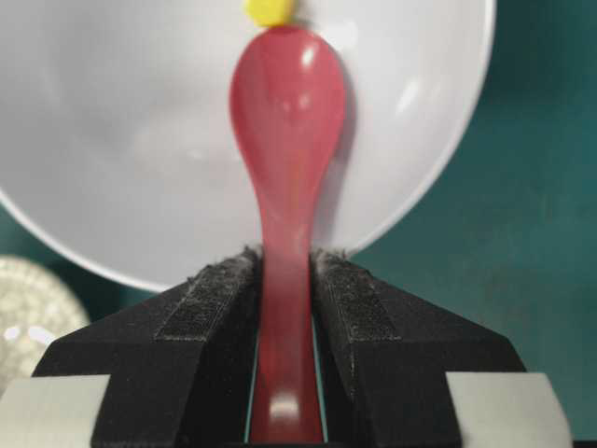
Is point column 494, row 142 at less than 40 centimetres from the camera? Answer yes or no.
yes
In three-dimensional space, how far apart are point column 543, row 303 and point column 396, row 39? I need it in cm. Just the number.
12
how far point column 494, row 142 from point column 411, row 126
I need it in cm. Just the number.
6
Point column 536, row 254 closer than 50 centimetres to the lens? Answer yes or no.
yes
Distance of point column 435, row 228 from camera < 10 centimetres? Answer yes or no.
no
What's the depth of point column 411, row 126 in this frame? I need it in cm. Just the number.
18
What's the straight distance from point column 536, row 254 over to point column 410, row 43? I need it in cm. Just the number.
10
